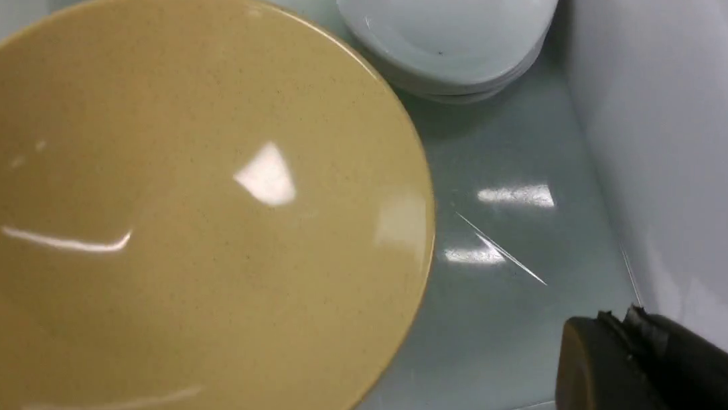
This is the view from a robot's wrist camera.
Q: Is point (640, 47) more in the foreground than point (718, 112)?
A. No
B. Yes
A: A
Q: At what distance from the camera does point (68, 118) appear?
A. 0.172m
B. 0.301m
A: B
Q: When you look at this picture and think about how far things are from the camera, which would you say is nearer, point (434, 80) or point (17, 166)?
A. point (434, 80)
B. point (17, 166)
A: B
Q: dist point (718, 112) to point (17, 166)?
A. 0.090m
B. 0.612m
C. 0.323m
D. 0.170m
A: C
Q: Point (68, 118) and point (244, 208): distance?
A. 0.097m
B. 0.048m
A: A
Q: please estimate depth for point (244, 208)
A. 0.168m
B. 0.340m
A: B
Q: Could you estimate how far point (144, 351) is from the camera?
A. 0.297m
B. 0.181m
A: A
Q: Point (640, 47) to point (434, 80), how far?
A. 0.228m
B. 0.323m
C. 0.113m
D. 0.160m
A: C
